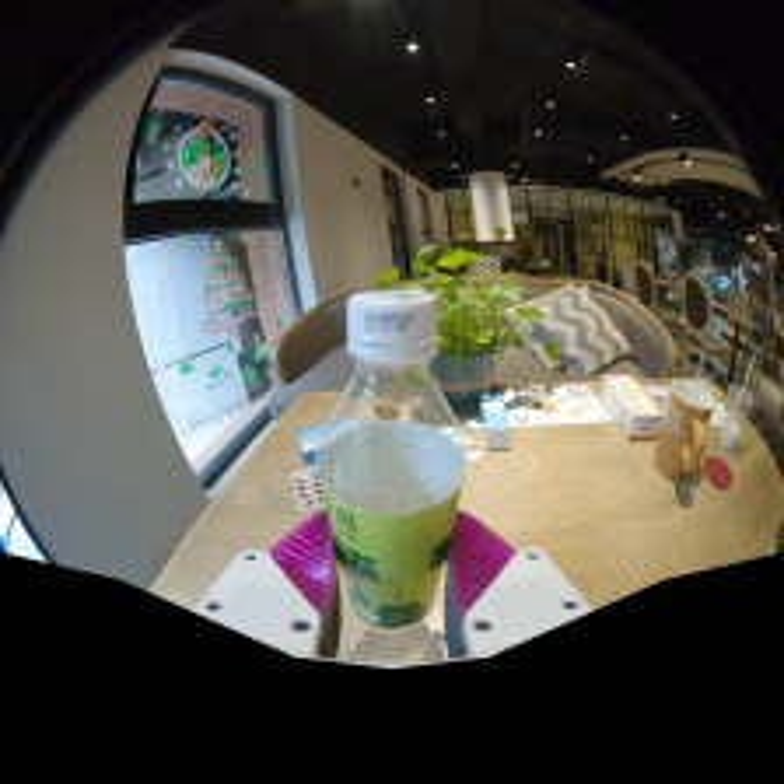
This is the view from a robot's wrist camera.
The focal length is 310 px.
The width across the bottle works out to 4.6 centimeters.
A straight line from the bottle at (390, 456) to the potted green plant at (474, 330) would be 42.5 centimeters long.
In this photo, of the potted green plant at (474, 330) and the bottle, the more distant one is the potted green plant.
